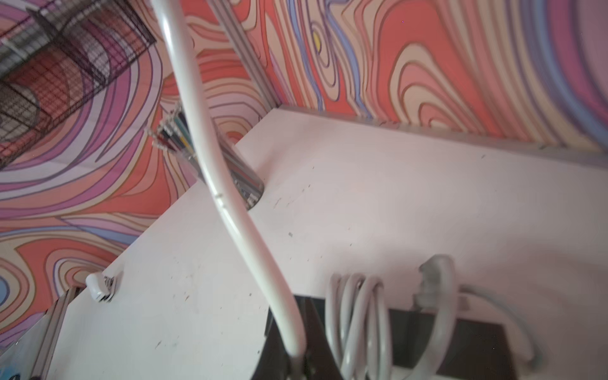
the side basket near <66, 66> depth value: 16.4 in.
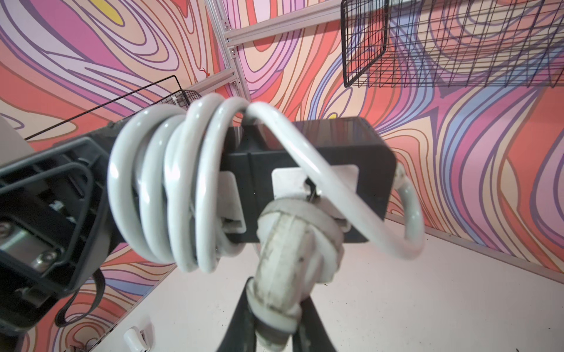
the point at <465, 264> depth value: 16.0 in.
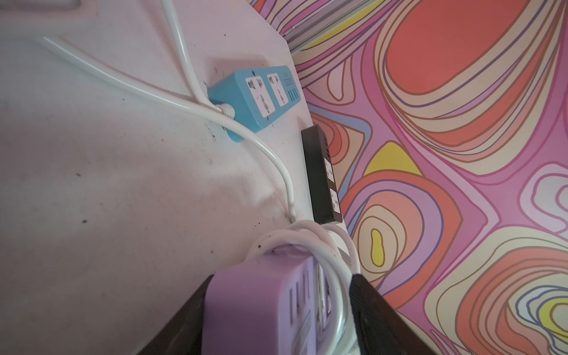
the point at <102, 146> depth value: 3.7 in.
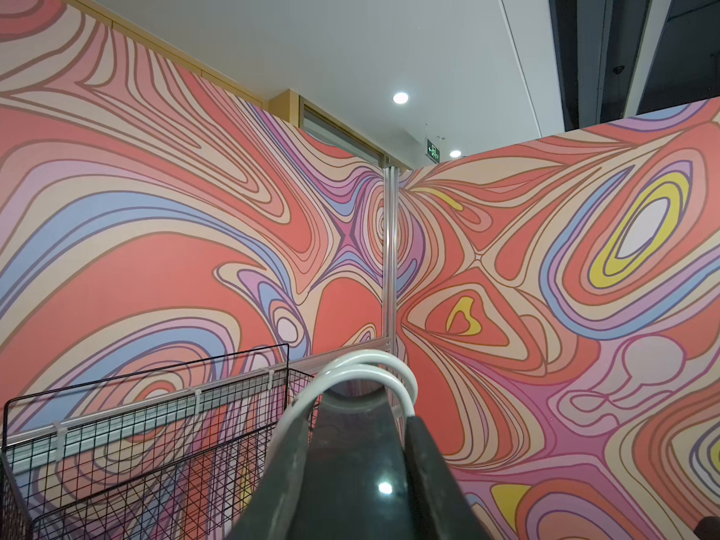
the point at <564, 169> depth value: 26.7 in.
